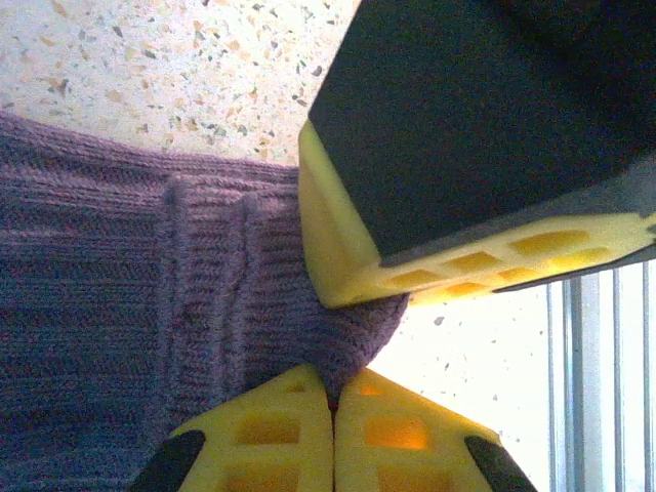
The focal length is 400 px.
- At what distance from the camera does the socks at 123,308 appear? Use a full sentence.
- The distance from the camera to the socks at 123,308 is 9.6cm.
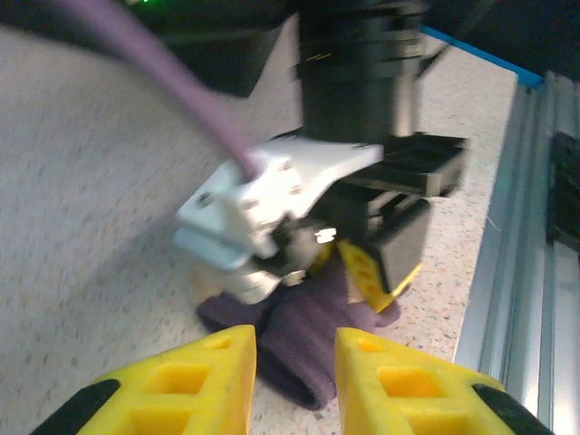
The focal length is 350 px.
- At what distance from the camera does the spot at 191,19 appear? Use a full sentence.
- The distance from the camera to the spot at 191,19 is 12.5cm.
